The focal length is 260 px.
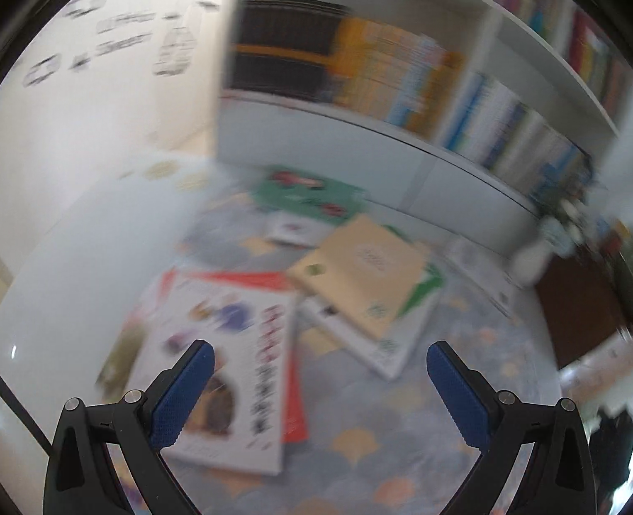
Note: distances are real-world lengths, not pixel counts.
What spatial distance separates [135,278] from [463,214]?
71.6 centimetres

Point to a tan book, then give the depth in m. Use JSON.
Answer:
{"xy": [359, 270], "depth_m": 0.395}

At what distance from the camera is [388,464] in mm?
227

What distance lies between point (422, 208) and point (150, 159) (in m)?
0.715

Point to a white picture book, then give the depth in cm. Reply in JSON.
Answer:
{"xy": [238, 366], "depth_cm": 25.9}

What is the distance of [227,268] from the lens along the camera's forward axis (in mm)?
362

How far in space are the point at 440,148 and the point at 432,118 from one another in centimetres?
7.3

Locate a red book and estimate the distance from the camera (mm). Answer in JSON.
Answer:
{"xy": [294, 411], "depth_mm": 240}

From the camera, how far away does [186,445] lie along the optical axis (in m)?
0.187

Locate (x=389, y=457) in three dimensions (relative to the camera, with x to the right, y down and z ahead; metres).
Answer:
(0.090, 0.246, 0.233)

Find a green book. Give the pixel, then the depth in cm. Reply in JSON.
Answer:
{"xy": [309, 195], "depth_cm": 51.6}

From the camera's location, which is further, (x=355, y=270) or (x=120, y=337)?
(x=355, y=270)

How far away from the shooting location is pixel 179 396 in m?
0.071

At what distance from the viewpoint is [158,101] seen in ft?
4.289

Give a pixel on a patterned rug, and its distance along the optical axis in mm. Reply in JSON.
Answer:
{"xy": [418, 435], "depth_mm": 258}

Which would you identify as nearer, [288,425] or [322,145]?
[288,425]

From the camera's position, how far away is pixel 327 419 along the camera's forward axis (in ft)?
0.842

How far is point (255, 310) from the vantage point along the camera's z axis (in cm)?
31.3

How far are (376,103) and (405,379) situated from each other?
521 mm

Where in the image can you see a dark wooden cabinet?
[578, 299]

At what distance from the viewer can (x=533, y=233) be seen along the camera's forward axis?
536 mm

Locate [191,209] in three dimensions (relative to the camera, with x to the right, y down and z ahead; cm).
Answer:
(-23.6, -9.3, 43.6)

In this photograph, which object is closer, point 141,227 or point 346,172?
point 141,227
